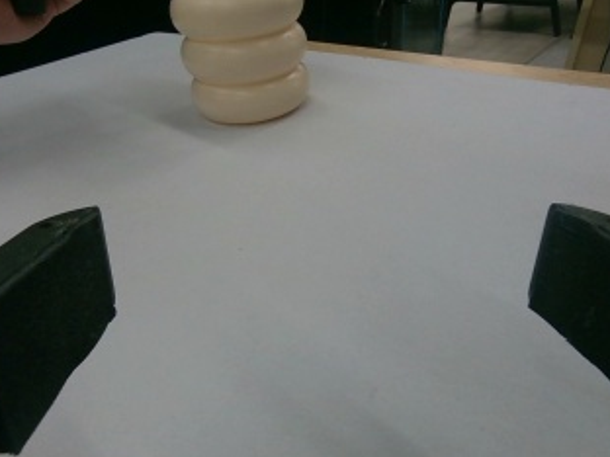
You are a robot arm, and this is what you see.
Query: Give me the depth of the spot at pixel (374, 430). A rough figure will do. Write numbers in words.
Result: fourteen centimetres
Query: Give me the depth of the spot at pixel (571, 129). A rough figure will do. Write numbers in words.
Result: twenty-nine centimetres
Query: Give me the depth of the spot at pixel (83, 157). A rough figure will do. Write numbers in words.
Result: thirty-three centimetres
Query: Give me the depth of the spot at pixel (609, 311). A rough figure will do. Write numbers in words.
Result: seven centimetres
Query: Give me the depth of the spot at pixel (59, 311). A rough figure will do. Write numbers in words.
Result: seven centimetres
